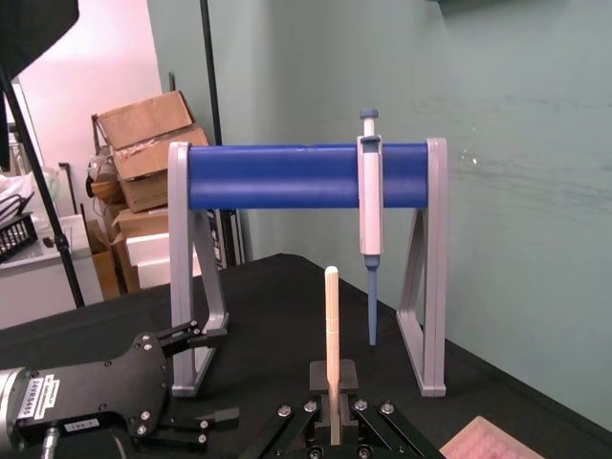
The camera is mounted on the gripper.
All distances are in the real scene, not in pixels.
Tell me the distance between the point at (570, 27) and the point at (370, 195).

Approximately 17.9 in.

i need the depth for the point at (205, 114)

Approximately 73.3 in.

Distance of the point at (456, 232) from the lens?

Approximately 31.0 in.

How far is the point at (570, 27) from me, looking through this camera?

Approximately 21.6 in.

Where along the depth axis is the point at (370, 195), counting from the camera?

Approximately 14.6 in.

